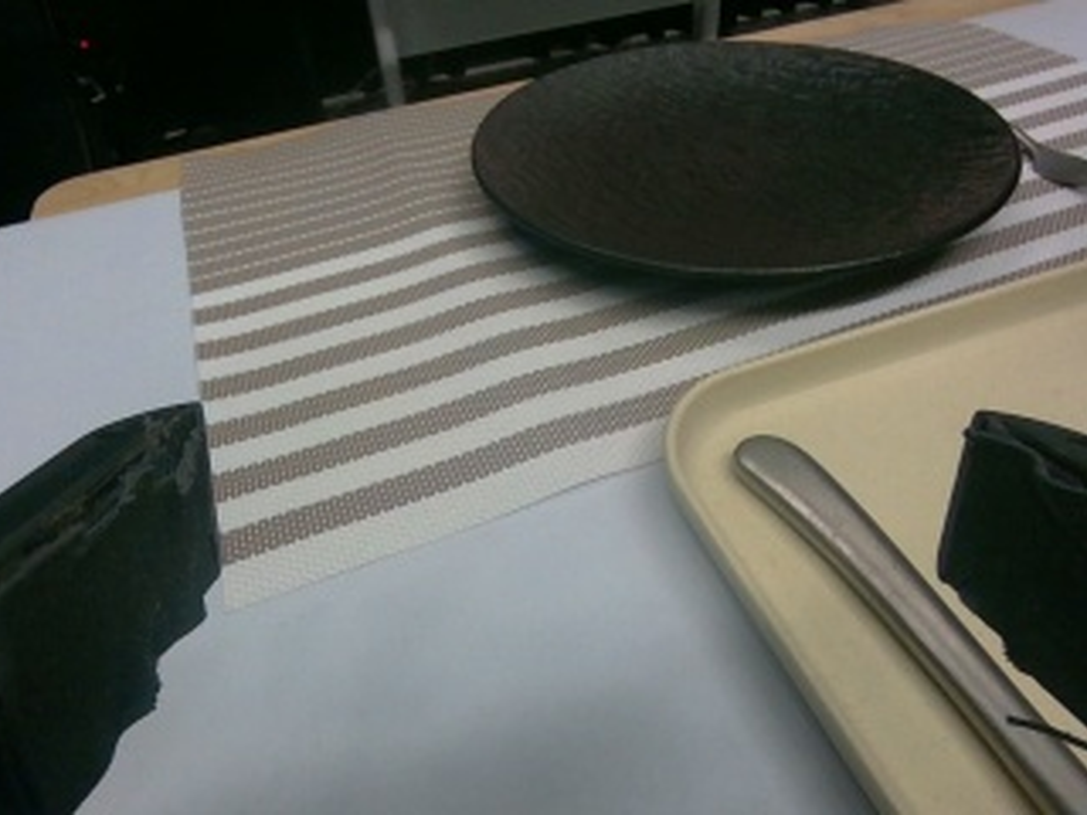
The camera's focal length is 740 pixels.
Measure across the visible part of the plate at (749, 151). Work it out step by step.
Real size ≈ 20.1 cm
Opposite edges: (473, 159), (1020, 159)
Size in the image = 1020 − 473 = 547 px
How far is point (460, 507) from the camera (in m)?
0.20
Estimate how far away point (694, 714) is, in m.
0.15
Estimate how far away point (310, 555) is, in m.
0.19
